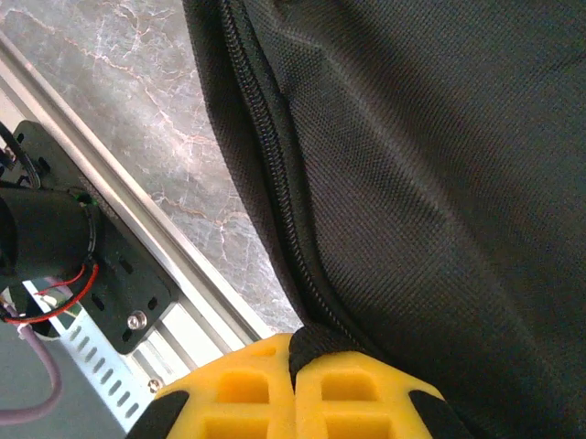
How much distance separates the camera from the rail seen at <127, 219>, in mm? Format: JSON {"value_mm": 268}
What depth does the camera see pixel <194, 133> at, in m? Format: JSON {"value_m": 0.245}
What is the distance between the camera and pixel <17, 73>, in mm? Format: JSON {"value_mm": 305}
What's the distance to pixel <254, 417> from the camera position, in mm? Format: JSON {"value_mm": 58}
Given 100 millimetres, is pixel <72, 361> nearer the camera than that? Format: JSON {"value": false}
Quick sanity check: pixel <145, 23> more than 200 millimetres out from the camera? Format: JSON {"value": true}
